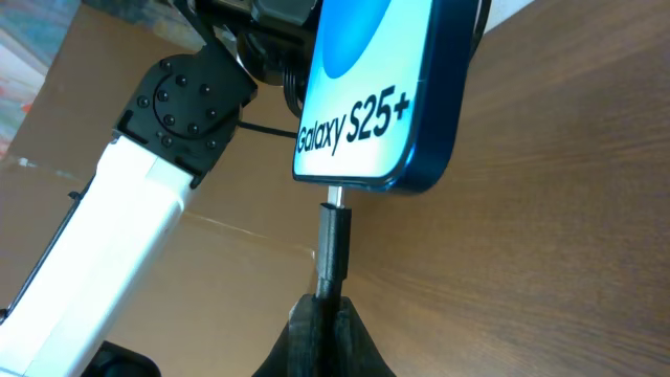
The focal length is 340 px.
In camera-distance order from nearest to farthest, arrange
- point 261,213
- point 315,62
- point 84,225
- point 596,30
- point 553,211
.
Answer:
point 315,62
point 84,225
point 553,211
point 596,30
point 261,213

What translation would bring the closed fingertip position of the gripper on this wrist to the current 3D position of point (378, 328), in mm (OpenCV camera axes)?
(74, 188, 441)

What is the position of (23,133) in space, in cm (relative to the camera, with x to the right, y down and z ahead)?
(-70.7, -12.4, 77.1)

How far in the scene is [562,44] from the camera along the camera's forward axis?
378mm

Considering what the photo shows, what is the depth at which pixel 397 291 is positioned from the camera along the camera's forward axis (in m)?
0.524

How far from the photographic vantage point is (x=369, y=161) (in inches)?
2.52

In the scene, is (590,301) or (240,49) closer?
(240,49)

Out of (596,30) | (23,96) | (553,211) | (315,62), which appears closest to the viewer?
(315,62)

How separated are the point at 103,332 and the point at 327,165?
0.786ft

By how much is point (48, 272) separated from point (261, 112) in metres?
0.759

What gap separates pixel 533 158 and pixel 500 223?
0.078 m

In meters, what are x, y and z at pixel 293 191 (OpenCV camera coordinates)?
(-0.107, 0.010, 0.948)

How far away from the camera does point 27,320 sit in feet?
0.704

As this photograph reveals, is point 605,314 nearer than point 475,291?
Yes

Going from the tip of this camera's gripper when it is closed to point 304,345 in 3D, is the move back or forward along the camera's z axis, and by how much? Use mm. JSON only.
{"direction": "back", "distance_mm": 30}

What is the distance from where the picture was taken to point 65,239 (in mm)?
215

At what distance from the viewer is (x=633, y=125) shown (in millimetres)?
278

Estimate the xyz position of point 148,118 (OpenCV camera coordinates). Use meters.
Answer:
(-0.111, -0.041, 0.203)

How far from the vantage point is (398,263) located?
54.7 cm

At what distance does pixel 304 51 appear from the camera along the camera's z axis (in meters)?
0.177

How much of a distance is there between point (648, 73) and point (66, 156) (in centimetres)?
102.0

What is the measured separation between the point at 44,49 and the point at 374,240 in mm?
2427

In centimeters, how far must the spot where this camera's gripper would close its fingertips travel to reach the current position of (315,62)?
8.4

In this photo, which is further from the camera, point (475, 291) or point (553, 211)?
point (475, 291)

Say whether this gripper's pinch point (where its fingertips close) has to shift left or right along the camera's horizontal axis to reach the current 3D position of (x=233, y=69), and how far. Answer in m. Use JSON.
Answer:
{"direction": "left", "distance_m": 0.059}

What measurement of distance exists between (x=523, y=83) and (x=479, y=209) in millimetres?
165

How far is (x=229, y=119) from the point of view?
21.3 centimetres
